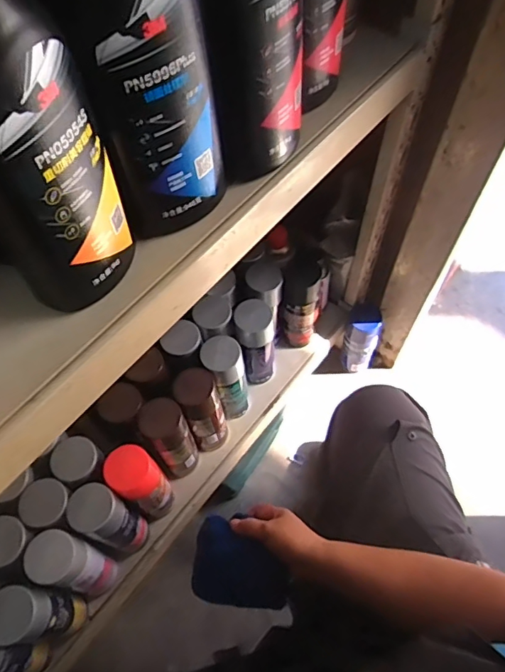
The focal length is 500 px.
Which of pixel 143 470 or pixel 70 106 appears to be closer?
pixel 70 106

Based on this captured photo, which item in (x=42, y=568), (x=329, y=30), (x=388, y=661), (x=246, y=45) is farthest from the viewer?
(x=42, y=568)

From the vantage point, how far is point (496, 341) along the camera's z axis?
1190 mm

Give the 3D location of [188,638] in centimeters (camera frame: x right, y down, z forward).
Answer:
(-11.3, 53.7, 87.7)

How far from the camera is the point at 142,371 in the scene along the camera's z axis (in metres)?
0.738

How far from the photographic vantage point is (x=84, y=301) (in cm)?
37.4

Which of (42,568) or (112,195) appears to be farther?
(42,568)

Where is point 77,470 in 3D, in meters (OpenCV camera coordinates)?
(-0.237, 0.181, 0.671)

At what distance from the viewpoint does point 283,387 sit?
3.034 ft

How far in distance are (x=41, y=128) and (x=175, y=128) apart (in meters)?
0.104

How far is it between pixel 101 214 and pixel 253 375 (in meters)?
0.586

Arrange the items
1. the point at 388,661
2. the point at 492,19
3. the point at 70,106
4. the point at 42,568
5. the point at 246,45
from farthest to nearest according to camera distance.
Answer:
the point at 42,568 → the point at 492,19 → the point at 388,661 → the point at 246,45 → the point at 70,106

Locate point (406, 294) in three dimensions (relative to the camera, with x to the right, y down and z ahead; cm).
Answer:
(28.2, -7.5, 90.6)

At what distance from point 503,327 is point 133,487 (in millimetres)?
938

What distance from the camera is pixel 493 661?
0.303m

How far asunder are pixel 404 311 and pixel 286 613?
590mm

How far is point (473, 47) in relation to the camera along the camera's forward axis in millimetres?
533

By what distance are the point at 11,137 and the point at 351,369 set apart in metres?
0.917

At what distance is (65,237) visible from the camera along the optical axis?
323mm

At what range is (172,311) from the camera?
416mm

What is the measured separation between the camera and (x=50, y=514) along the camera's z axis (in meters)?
0.647

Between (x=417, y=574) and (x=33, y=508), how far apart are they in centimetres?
47.8
